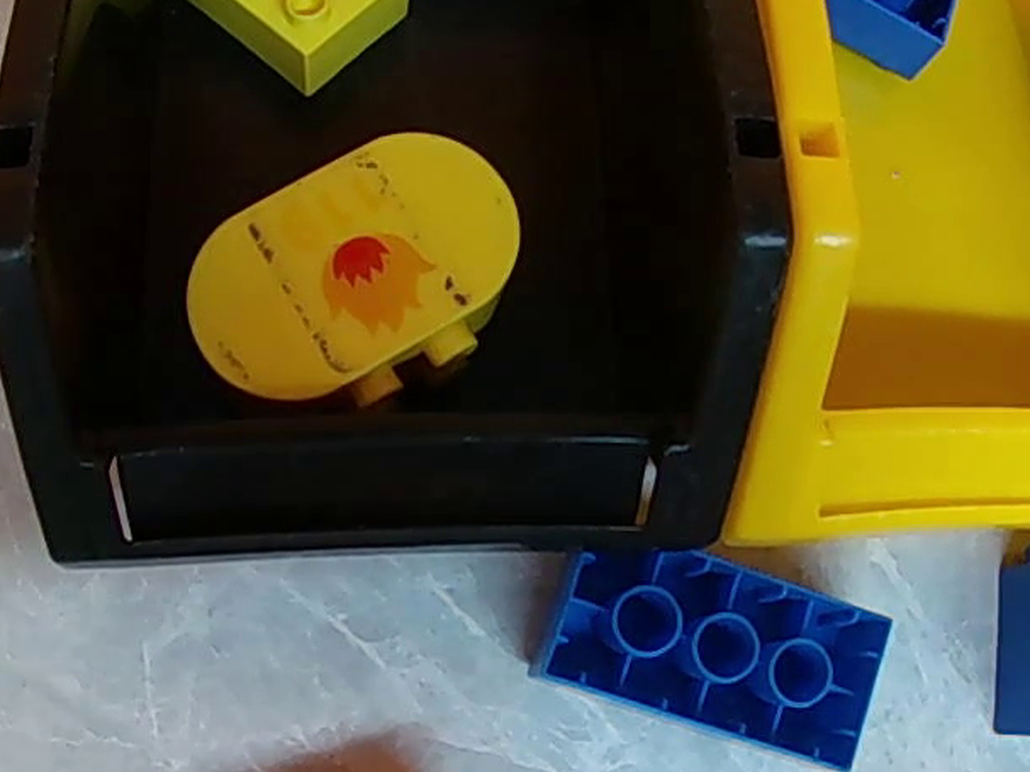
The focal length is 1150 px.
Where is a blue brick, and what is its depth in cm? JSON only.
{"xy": [691, 635], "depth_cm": 21.0}
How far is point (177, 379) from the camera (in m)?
0.22
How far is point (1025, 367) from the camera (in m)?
0.25
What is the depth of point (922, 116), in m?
0.26
